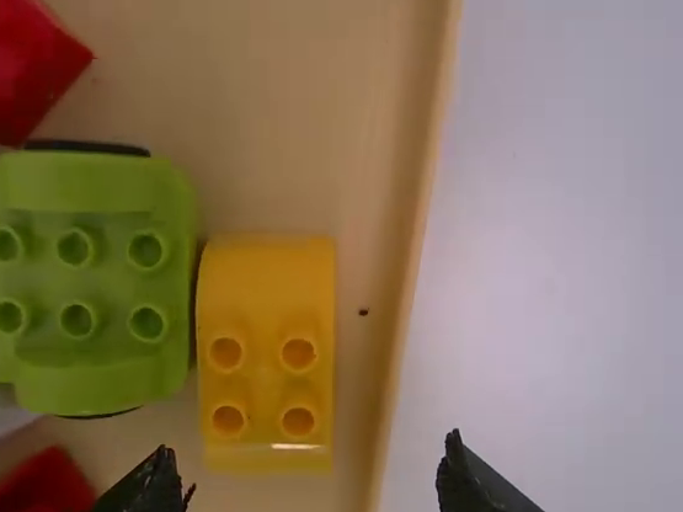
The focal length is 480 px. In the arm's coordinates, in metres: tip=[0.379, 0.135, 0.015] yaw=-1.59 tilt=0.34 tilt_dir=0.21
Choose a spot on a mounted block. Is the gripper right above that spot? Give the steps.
Mounted block: at (44, 261)
Going straight down, the gripper lands at: (307, 437)
Offset right in the image ≈ -0.057 m
Offset up in the image ≈ 0.041 m
Image right, in the arm's axes = (cos(yaw), sin(yaw)) = (cos(-1.59), sin(-1.59)) = (-0.019, -1.000)
Image up, in the arm's axes = (-sin(yaw), cos(yaw)) = (1.000, -0.019)
Move = offset right · image right + offset up · image up = -0.057 · (-0.019, -1.000) + 0.041 · (1.000, -0.019) = (0.042, 0.056) m
New position = tip + move = (0.379, 0.135) + (0.042, 0.056) = (0.421, 0.191) m
Distance to move = √(0.042² + 0.056²) = 0.070 m
Lined up (within 0.02 m)? 0.070 ≥ 0.02, so no
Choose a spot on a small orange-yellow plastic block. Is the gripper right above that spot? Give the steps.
Small orange-yellow plastic block: at (266, 296)
Going straight down, the gripper lands at: (307, 437)
Offset right in the image ≈ -0.010 m
Offset up in the image ≈ 0.033 m
Image right, in the arm's axes = (cos(yaw), sin(yaw)) = (cos(-1.59), sin(-1.59)) = (-0.019, -1.000)
Image up, in the arm's axes = (-sin(yaw), cos(yaw)) = (1.000, -0.019)
Move = offset right · image right + offset up · image up = -0.010 · (-0.019, -1.000) + 0.033 · (1.000, -0.019) = (0.033, 0.009) m
New position = tip + move = (0.379, 0.135) + (0.033, 0.009) = (0.412, 0.144) m
Distance to move = √(0.033² + 0.009²) = 0.034 m
Lined up (within 0.02 m)? 0.034 ≥ 0.02, so no
